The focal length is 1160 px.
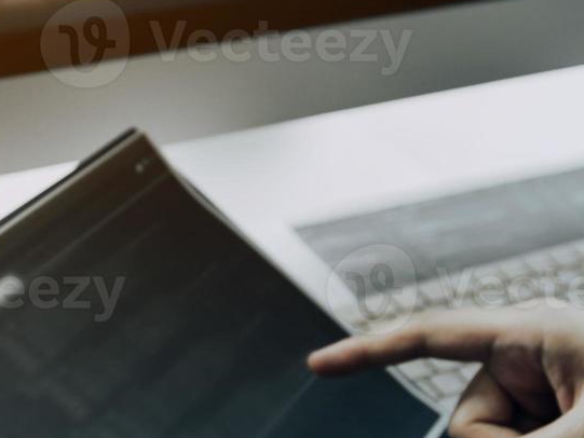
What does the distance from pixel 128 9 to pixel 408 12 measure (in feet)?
0.68

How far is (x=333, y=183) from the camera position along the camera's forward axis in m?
0.92

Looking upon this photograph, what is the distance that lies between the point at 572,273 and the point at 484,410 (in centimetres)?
20

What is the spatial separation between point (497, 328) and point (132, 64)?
0.92 feet

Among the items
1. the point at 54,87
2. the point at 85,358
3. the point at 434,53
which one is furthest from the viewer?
the point at 434,53

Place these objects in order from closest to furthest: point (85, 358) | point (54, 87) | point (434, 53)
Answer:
point (85, 358) < point (54, 87) < point (434, 53)

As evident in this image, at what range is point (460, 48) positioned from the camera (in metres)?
0.86

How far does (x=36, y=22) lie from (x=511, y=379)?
13.7 inches

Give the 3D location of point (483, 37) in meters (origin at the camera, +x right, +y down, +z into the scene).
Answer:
(0.13, -0.13, 0.87)

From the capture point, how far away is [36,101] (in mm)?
717

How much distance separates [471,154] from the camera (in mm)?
982

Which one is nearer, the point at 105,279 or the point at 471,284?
the point at 105,279

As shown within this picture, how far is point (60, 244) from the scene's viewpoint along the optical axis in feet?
1.95

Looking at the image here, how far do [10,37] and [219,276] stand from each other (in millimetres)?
198

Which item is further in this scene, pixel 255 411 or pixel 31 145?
pixel 31 145

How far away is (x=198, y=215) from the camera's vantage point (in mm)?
666

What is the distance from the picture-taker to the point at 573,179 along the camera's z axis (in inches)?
36.8

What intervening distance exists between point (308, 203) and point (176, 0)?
0.69 ft

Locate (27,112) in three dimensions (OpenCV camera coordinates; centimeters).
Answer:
(-16, -7, 72)

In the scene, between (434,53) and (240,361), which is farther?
(434,53)

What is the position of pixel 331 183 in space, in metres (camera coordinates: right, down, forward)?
(0.03, -0.03, 0.92)

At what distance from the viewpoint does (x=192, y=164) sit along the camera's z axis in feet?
3.03

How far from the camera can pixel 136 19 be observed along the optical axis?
736 millimetres
